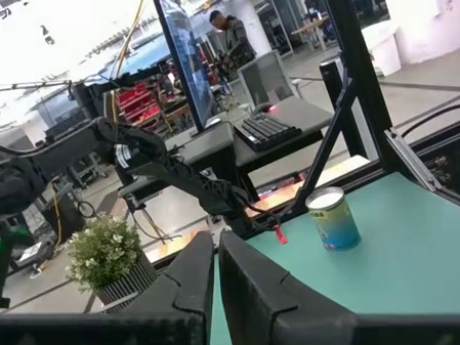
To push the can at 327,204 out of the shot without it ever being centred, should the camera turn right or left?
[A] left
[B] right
[A] left

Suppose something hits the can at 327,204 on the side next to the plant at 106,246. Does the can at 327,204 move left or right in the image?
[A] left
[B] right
[B] right

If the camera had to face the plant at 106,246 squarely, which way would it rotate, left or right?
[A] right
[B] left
[B] left

